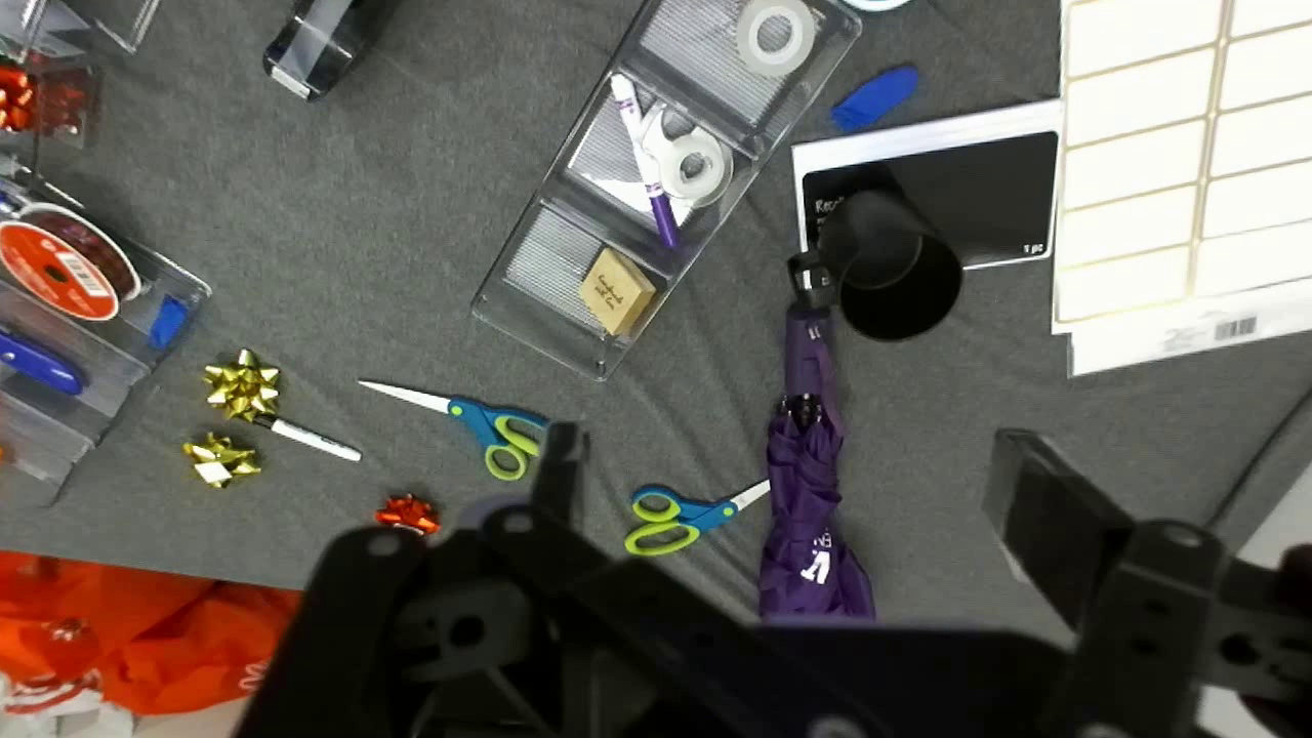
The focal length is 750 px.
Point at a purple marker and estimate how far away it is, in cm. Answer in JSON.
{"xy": [621, 88], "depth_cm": 55.8}
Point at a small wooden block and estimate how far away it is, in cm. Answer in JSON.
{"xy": [617, 290], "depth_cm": 60.6}
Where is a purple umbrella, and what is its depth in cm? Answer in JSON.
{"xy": [813, 575], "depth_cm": 73.8}
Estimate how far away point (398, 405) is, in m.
0.726
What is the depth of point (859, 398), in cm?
70.7
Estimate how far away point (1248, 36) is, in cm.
53.4
